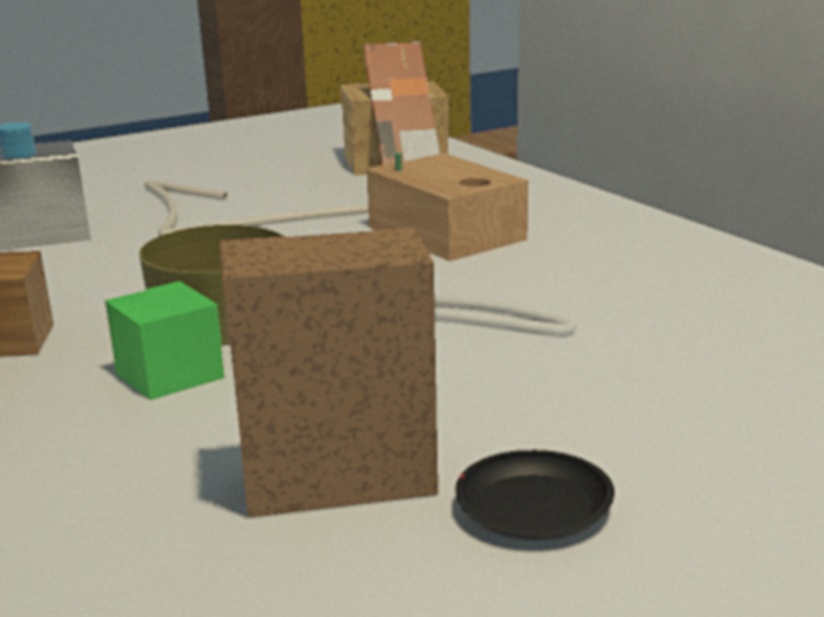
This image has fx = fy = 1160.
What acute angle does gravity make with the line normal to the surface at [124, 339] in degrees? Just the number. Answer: 90
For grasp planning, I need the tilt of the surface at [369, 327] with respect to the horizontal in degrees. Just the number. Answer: 90
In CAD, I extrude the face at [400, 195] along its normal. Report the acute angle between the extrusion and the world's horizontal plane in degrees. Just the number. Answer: 0
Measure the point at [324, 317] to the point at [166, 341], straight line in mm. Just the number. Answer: 139
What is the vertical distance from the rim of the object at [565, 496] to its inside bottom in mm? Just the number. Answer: 7
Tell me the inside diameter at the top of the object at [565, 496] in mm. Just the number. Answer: 55
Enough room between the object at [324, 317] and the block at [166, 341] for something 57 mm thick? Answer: yes
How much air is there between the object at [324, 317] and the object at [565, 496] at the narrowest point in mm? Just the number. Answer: 8
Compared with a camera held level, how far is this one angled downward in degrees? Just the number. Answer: 22
